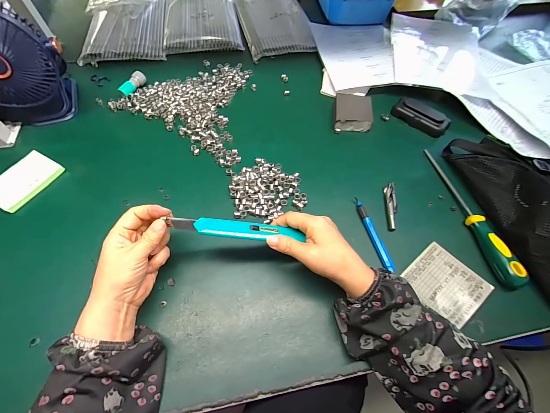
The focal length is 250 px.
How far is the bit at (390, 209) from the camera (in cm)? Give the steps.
Edge pixels: (388, 183), (395, 230)
Actual size ≈ 7.4 cm
Size in pixels = √((395 − 388)² + (230 − 183)²) = 48 px
Depth = focal length × actual size / size in pixels = 250 × 7.4 / 48 = 38.5 cm
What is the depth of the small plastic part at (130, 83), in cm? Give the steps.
Edge pixels: (143, 73), (123, 94)
Actual size ≈ 5.9 cm
Size in pixels = √((143 − 123)² + (94 − 73)²) = 29 px
Depth = focal length × actual size / size in pixels = 250 × 5.9 / 29 = 50.9 cm
